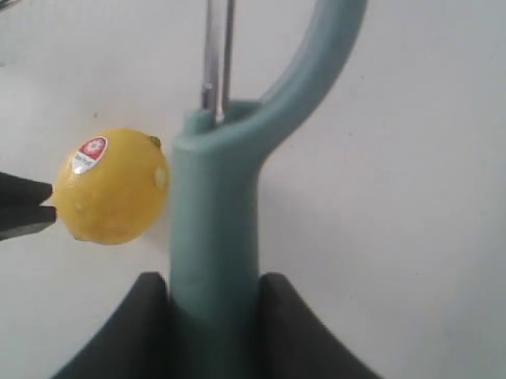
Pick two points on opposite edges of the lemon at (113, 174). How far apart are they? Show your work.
True span ≈ 6.1 cm
Edges: (101, 243), (122, 127)
Apparent span = √((122 - 101)² + (243 - 127)²) = 118 px
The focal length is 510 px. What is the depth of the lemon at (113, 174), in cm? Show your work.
Depth = focal length × true span / apparent span = 510 × 6.1 / 118 = 26.4 cm
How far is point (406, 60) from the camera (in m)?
0.28
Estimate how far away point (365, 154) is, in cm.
28.7
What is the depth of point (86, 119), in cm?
30.7
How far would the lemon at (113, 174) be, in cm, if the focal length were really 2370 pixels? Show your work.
Depth = focal length × true span / apparent span = 2370 × 6.1 / 118 = 122.5 cm
